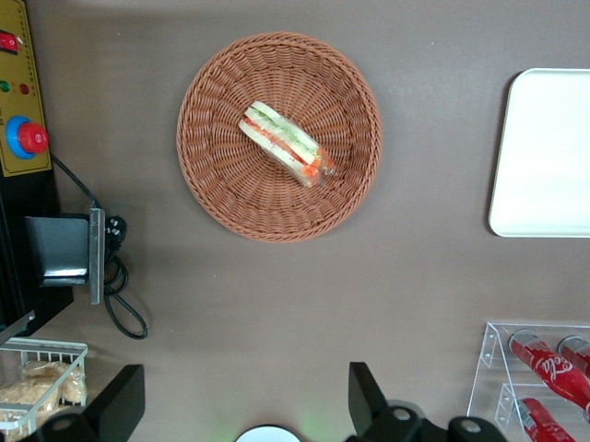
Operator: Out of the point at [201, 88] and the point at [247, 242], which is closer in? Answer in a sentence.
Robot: When the point at [201, 88] and the point at [247, 242] are compared by distance to the camera, the closer is the point at [201, 88].
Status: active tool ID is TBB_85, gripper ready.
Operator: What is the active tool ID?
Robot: The active tool ID is TBB_85.
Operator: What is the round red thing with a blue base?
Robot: A push button
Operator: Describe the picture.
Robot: A wrapped sandwich sits in a round wicker basket on a grey surface, with a white tray, red bottles in a clear rack, a white wire basket and a yellow control panel around it.
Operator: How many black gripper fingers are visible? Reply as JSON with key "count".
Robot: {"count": 2}
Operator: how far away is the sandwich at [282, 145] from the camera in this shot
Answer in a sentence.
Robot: The distance from the camera to the sandwich at [282, 145] is 46.6 cm.
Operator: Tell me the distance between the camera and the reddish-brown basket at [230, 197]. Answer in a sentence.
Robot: The camera is separated from the reddish-brown basket at [230, 197] by 56.9 cm.
